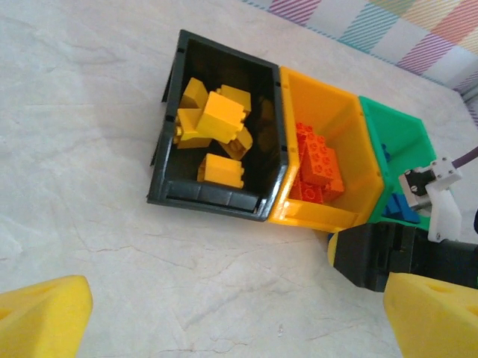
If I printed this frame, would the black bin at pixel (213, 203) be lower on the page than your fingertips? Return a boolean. False
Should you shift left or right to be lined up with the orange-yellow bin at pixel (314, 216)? Right
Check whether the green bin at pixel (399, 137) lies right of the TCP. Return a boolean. True
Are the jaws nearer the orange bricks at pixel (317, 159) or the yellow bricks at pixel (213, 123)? The yellow bricks
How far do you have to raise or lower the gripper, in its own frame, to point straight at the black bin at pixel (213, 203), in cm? 6.9 centimetres down
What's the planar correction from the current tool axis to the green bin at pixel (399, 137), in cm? 25.1 centimetres to the right, 6.3 centimetres down
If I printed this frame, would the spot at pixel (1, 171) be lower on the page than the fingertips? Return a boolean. False
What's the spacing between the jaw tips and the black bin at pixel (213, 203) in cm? 18.5 centimetres
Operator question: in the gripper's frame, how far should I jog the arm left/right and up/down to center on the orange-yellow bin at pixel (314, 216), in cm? 8.4 centimetres to the right, 10.0 centimetres down
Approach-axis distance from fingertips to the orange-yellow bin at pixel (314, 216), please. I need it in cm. 19.5 centimetres
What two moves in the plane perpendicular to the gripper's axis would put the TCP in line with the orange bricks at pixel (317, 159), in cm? 9.7 centimetres to the right, 5.6 centimetres down
